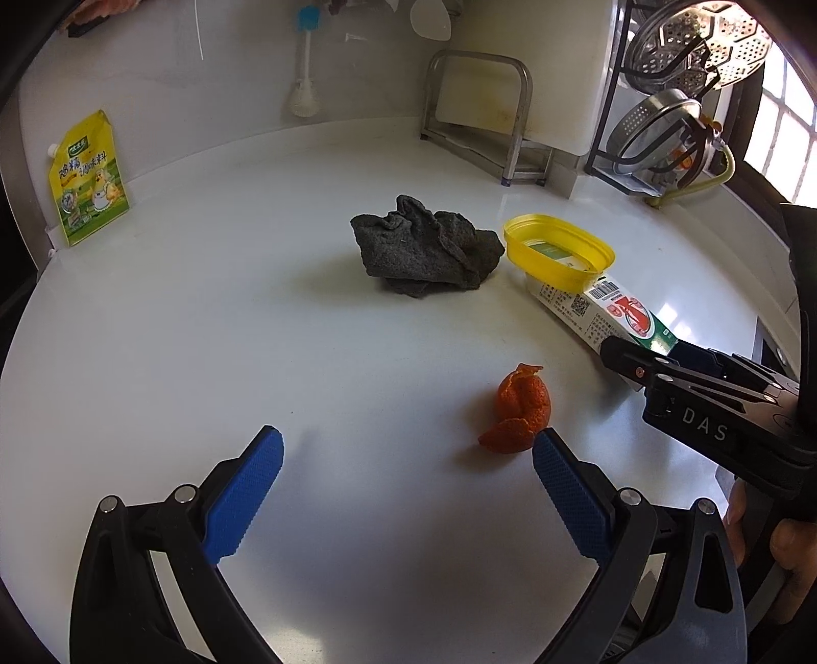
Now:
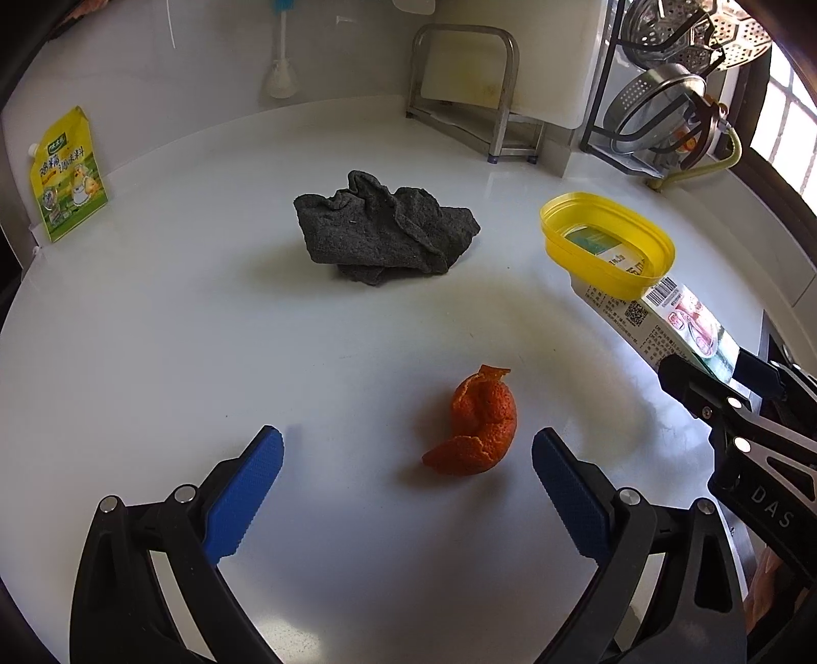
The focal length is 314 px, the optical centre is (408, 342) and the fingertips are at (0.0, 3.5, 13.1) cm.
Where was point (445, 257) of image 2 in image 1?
[479, 274]
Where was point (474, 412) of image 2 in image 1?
[518, 400]
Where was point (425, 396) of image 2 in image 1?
[468, 394]
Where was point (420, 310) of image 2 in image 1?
[459, 319]
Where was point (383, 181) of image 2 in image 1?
[426, 205]
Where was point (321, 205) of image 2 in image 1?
[378, 225]
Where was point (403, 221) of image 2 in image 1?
[446, 242]
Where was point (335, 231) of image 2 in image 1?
[390, 249]
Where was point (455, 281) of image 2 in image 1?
[487, 295]
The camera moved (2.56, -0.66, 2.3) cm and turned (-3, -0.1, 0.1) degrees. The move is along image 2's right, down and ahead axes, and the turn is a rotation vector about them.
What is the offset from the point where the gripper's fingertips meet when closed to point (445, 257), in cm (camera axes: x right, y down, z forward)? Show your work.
Same point in image 1: (479, 274)
Lens distortion: too large to triangulate
Depth ≈ 17.4 cm
Right of the camera = (x − centre x) × depth ÷ focal length = (445 − 408) × 17.4 ÷ 314 = 2.1 cm
Down from the camera = (y − centre y) × depth ÷ focal length = (257 − 342) × 17.4 ÷ 314 = -4.7 cm
Offset = (right, down, depth) − fingertips = (2.1, -4.7, 17.4) − (0.0, 3.5, 13.1) = (2.1, -8.2, 4.3) cm
Between the fingers? no
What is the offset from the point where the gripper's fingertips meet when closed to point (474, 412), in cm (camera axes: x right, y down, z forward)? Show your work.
Same point in image 1: (518, 400)
Lens distortion: too large to triangulate
Depth ≈ 11.4 cm
Right of the camera = (x − centre x) × depth ÷ focal length = (474 − 408) × 11.4 ÷ 314 = 2.4 cm
Down from the camera = (y − centre y) × depth ÷ focal length = (412 − 342) × 11.4 ÷ 314 = 2.5 cm
Offset = (right, down, depth) − fingertips = (2.4, 2.5, 11.4) − (0.0, 3.5, 13.1) = (2.4, -1.0, -1.7) cm
Between the fingers? maybe
